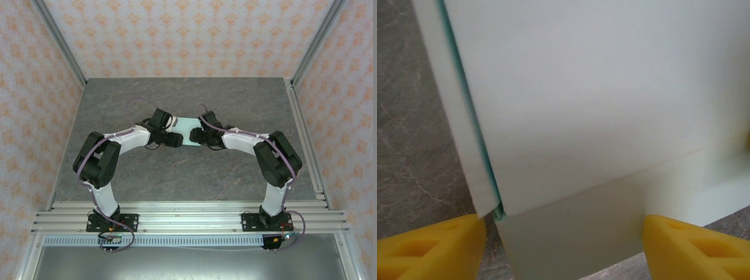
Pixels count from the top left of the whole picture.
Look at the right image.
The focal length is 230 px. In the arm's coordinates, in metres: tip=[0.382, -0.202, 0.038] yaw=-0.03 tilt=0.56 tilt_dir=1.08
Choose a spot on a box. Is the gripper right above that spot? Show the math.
Box: at (598, 105)
Spot straight below the gripper: (563, 225)
Gap right in the image ≈ 0.009 m
Gap up in the image ≈ 0.046 m
Image right, in the arm's axes = (cos(yaw), sin(yaw)) = (cos(-0.03), sin(-0.03)) = (1.000, -0.030)
Image up, in the arm's axes = (-sin(yaw), cos(yaw)) = (0.030, 1.000)
Move = gap right × image right + gap up × image up = 0.009 × (1.000, -0.030) + 0.046 × (0.030, 1.000) = (0.010, 0.046) m
Target = tip + move = (0.382, -0.202) + (0.010, 0.046) = (0.392, -0.156) m
Length of the move = √(0.010² + 0.046²) = 0.047 m
Lined up (within 0.02 m)? 0.047 ≥ 0.02, so no
